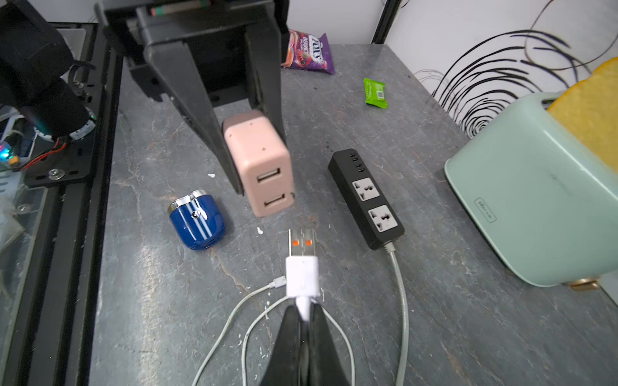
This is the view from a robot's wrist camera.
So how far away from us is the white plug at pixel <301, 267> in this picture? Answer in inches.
Looks like 3.7 inches.
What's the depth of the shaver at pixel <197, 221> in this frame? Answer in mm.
The shaver at pixel <197, 221> sits about 269 millimetres away.
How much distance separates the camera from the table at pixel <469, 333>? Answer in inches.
The camera is 11.2 inches from the table at pixel <469, 333>.
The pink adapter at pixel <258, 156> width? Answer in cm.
The pink adapter at pixel <258, 156>: about 2.6 centimetres.
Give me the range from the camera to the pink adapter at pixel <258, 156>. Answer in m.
0.101 metres or so.
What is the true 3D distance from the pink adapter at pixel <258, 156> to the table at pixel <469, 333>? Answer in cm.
Estimated: 35.9 centimetres.
